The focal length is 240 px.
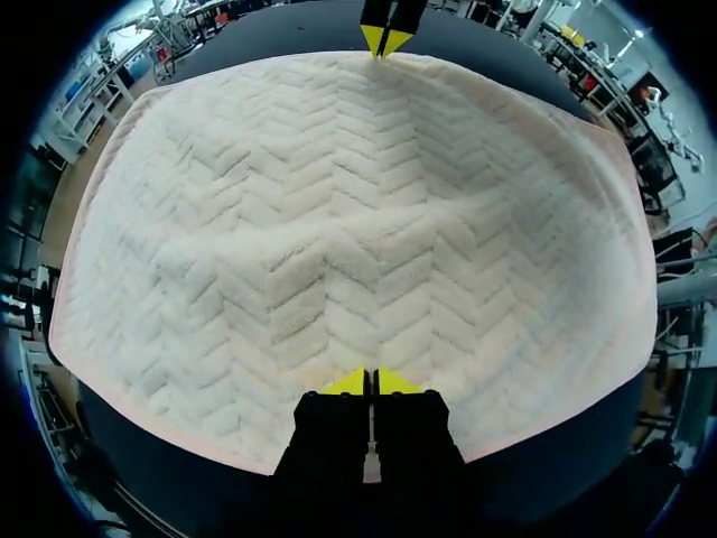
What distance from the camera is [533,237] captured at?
0.128 m

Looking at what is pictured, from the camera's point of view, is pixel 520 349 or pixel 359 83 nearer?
pixel 520 349

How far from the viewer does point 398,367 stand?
107mm

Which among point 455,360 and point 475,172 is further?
point 475,172

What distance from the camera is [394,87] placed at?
0.462 ft

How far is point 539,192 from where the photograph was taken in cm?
13.6

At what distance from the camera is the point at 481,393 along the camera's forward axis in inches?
4.21

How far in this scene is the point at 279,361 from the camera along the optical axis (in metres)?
0.102

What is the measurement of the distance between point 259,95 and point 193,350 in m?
0.184

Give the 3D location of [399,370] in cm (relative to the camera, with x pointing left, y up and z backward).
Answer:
(-1.5, -4.4, -10.7)

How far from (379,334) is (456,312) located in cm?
4.1

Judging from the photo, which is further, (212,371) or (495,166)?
(495,166)

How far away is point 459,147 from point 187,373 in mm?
218

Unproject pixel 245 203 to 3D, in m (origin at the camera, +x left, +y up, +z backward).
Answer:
(0.068, 0.041, -0.116)

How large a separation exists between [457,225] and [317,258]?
77 mm

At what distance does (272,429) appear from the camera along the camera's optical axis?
9.4 cm

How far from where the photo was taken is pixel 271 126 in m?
0.127

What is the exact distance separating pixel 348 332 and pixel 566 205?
19.1 cm

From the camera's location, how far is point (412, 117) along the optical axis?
0.451 feet

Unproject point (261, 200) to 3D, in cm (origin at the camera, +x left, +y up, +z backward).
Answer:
(5.8, 4.2, -11.7)

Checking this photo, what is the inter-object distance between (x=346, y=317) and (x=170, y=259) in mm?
111
